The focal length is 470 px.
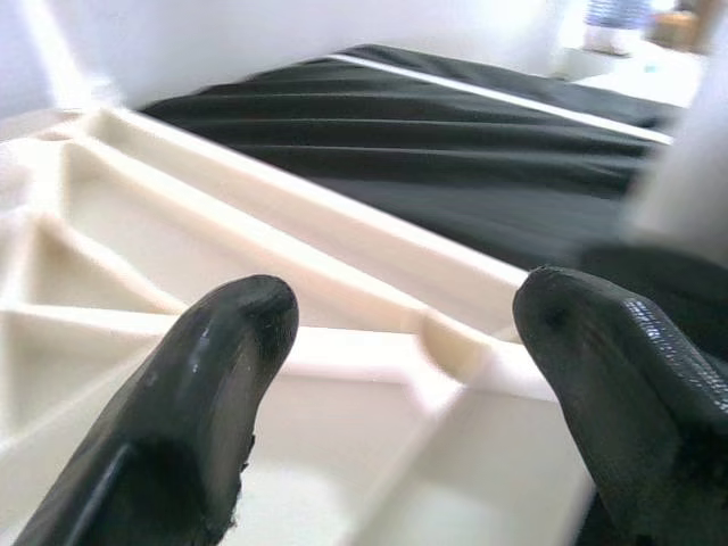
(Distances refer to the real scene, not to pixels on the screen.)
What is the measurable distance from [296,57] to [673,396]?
925 millimetres

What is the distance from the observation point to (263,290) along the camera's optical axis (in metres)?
0.088

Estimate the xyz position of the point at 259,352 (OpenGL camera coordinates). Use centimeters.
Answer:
(-1.9, -1.4, -8.0)

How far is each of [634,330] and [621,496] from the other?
0.025 meters

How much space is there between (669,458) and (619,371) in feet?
0.042

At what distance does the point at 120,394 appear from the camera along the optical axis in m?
0.061

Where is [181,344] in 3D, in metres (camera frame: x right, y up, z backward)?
(-0.027, -0.010, -0.065)

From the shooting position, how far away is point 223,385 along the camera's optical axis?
64 mm

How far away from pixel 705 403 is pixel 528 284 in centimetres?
4.7

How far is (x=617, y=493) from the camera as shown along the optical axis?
0.226 feet

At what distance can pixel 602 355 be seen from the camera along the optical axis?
0.071m

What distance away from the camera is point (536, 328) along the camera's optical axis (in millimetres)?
94

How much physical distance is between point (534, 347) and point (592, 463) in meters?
0.027

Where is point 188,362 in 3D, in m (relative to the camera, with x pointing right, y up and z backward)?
(-0.025, -0.012, -0.062)

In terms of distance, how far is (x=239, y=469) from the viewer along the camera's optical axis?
72mm

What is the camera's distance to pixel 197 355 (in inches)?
2.50

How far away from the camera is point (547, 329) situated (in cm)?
8.9
